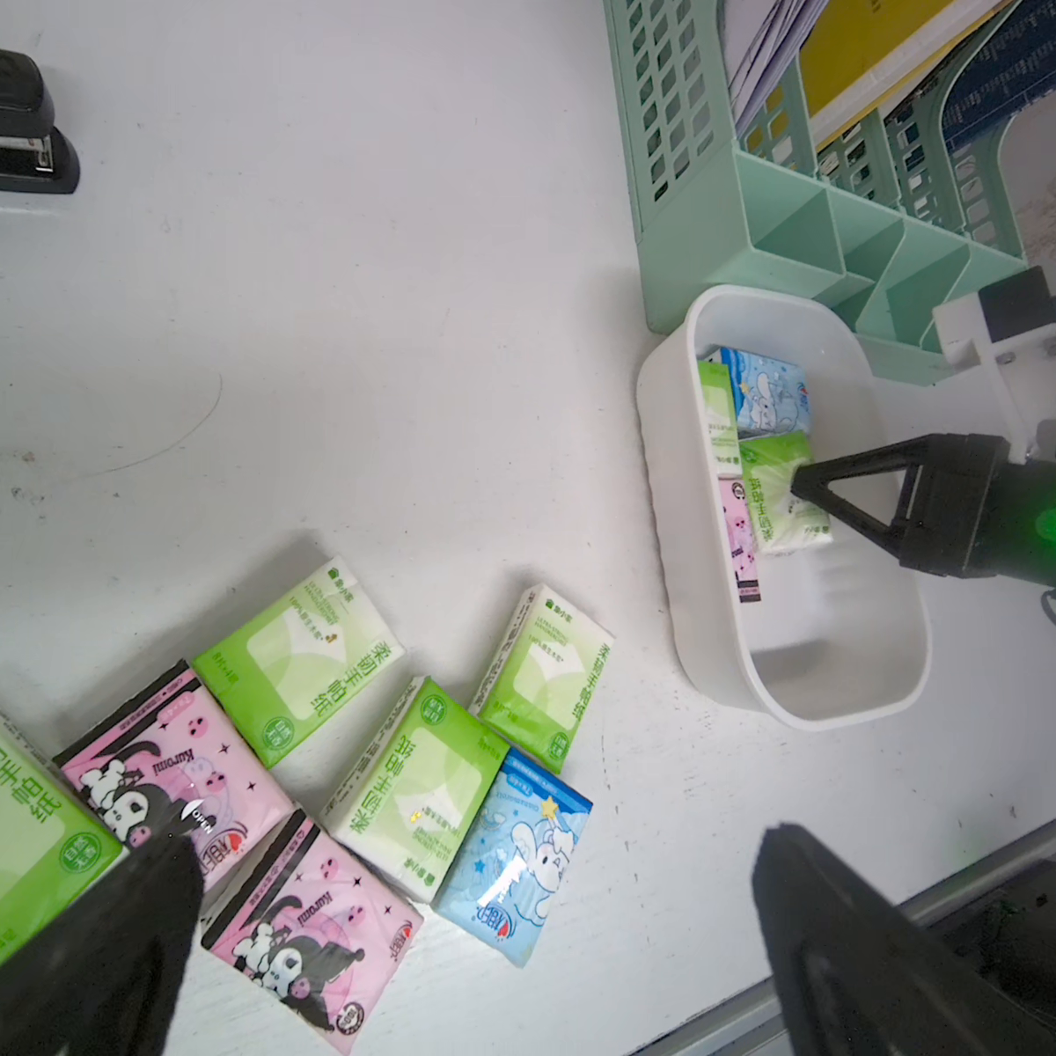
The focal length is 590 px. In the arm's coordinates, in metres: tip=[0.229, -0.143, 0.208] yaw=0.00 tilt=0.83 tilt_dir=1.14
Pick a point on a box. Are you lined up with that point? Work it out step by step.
Box: at (400, 808)
Going straight down, the gripper lands at: (300, 749)
Offset right in the picture ~ 0.040 m
Offset up in the picture ~ -0.021 m
Picture right, in the arm's axes = (cos(yaw), sin(yaw)) = (cos(0.00), sin(0.00)) = (1.000, 0.000)
Picture up, in the arm's axes = (-sin(yaw), cos(yaw)) = (0.000, 1.000)
Move = offset right * picture right + offset up * picture up = 0.040 * (1.000, 0.000) + (-0.021) * (0.000, 1.000) = (0.040, -0.021) m
Goal = tip + move = (0.229, -0.143) + (0.040, -0.021) = (0.269, -0.164) m
Length of the move = sqrt(0.040**2 + (-0.021)**2) = 0.045 m
Lined up (within 0.02 m)? 0.045 >= 0.02, so no
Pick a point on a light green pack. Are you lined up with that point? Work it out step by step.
Light green pack: at (312, 650)
Going straight down, the gripper lands at: (300, 749)
Offset right in the picture ~ -0.002 m
Offset up in the picture ~ 0.040 m
Picture right, in the arm's axes = (cos(yaw), sin(yaw)) = (cos(0.00), sin(0.00)) = (1.000, 0.000)
Picture up, in the arm's axes = (-sin(yaw), cos(yaw)) = (0.000, 1.000)
Move = offset right * picture right + offset up * picture up = -0.002 * (1.000, 0.000) + 0.040 * (0.000, 1.000) = (-0.002, 0.040) m
Goal = tip + move = (0.229, -0.143) + (-0.002, 0.040) = (0.227, -0.103) m
Length of the move = sqrt((-0.002)**2 + 0.040**2) = 0.040 m
Lined up (within 0.02 m)? 0.040 >= 0.02, so no
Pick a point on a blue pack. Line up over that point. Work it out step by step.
Blue pack: at (501, 885)
Going straight down, the gripper lands at: (300, 749)
Offset right in the picture ~ 0.088 m
Offset up in the picture ~ -0.055 m
Picture right, in the arm's axes = (cos(yaw), sin(yaw)) = (cos(0.00), sin(0.00)) = (1.000, 0.000)
Picture up, in the arm's axes = (-sin(yaw), cos(yaw)) = (0.000, 1.000)
Move = offset right * picture right + offset up * picture up = 0.088 * (1.000, 0.000) + (-0.055) * (0.000, 1.000) = (0.088, -0.055) m
Goal = tip + move = (0.229, -0.143) + (0.088, -0.055) = (0.317, -0.198) m
Length of the move = sqrt(0.088**2 + (-0.055)**2) = 0.104 m
Already lined up (within 0.02 m)? 0.104 >= 0.02, so no
